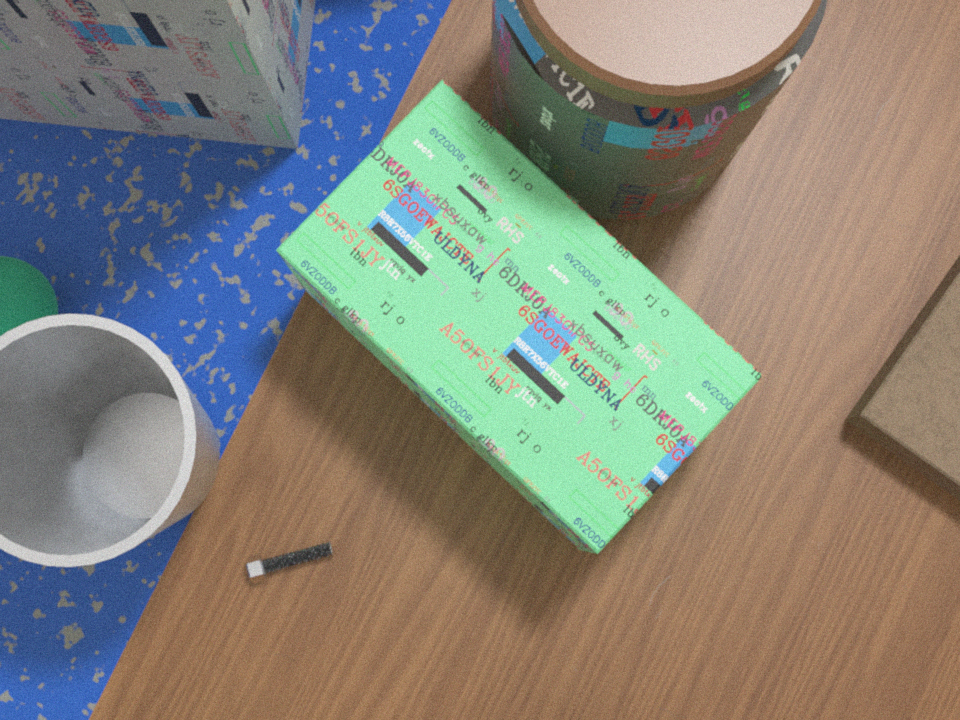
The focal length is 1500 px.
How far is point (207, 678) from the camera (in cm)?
48.2
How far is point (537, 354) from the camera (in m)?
0.420
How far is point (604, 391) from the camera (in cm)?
41.9
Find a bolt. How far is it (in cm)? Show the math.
Pixel: (285, 560)
Edges: (248, 570), (332, 546)
Size in the image = √((332 - 248)² + (570 - 546)²) = 87 px
Actual size ≈ 2.8 cm
Depth = focal length × actual size / size in the image = 1500 × 2.8 / 87 = 48.3 cm
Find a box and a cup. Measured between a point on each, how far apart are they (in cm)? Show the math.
Box: pixel (517, 318), depth ≈ 42.1 cm
Cup: pixel (95, 441), depth ≈ 48.7 cm
Gap in the image plane ≈ 14.1 cm
Depth gap = 48.7 - 42.1 = 6.6 cm
Total distance = √(gap in the image plane² + depth gap²) = √(14.1² + 6.6²) = 15.6 cm
